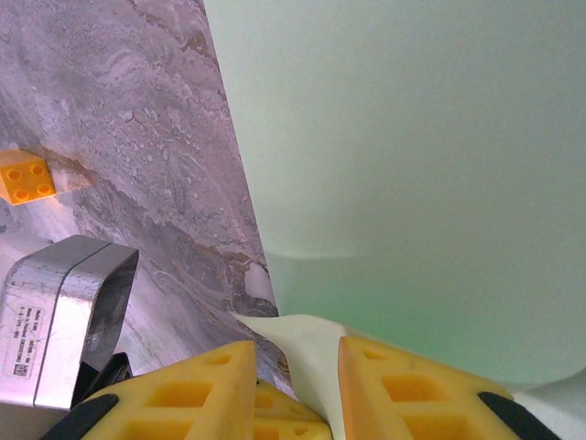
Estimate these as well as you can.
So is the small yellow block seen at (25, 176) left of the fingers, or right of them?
Left
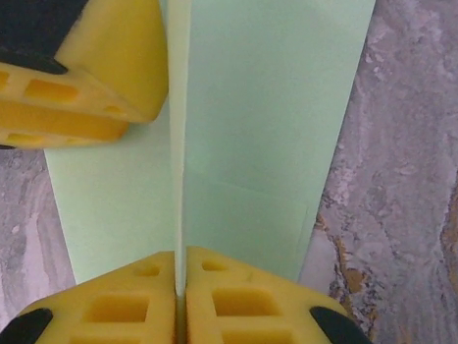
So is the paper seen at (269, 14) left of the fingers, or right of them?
Right
